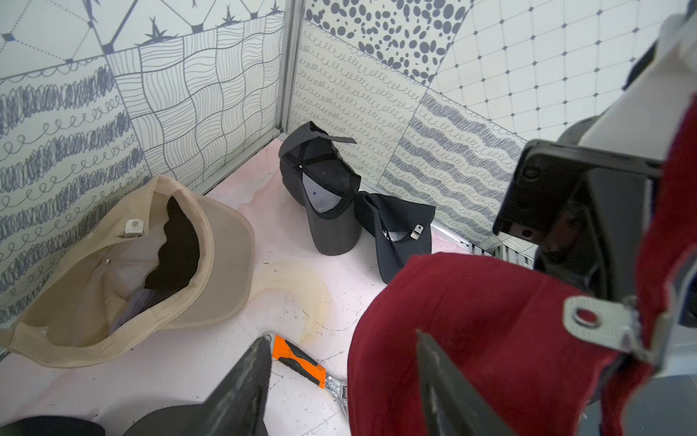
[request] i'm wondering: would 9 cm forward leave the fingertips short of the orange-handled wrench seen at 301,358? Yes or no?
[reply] Yes.
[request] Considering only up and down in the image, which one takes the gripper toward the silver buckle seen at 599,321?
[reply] Up.
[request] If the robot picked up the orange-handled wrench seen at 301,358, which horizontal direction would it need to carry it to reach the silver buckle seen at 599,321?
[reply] Right.
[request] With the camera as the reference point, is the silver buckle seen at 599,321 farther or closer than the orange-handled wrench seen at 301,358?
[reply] Closer.
